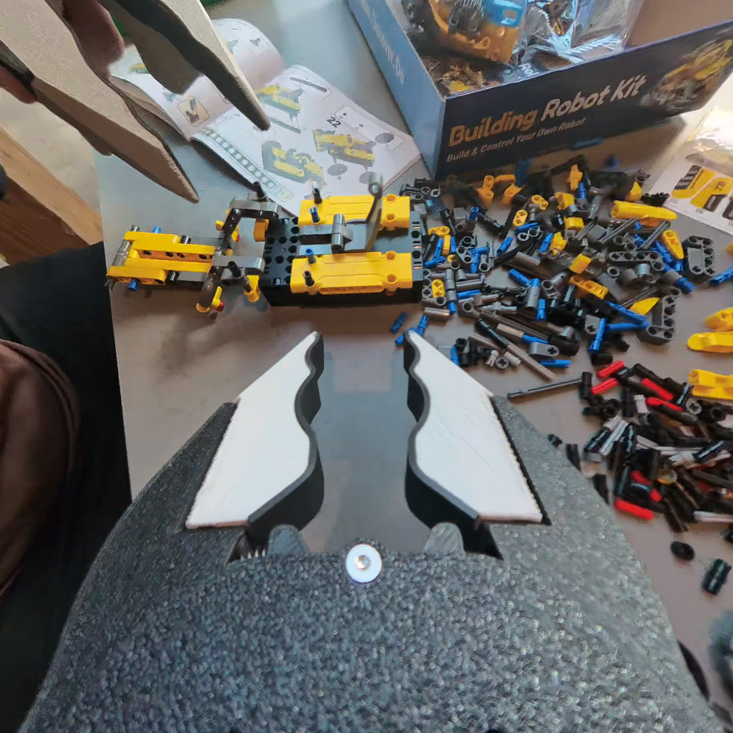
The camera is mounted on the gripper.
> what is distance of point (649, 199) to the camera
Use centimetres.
22.3 cm
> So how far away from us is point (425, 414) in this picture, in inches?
3.5 in
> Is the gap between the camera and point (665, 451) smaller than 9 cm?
No
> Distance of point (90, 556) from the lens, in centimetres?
25.8 cm
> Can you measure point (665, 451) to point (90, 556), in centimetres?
41.5 cm
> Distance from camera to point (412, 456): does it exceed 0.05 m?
Yes
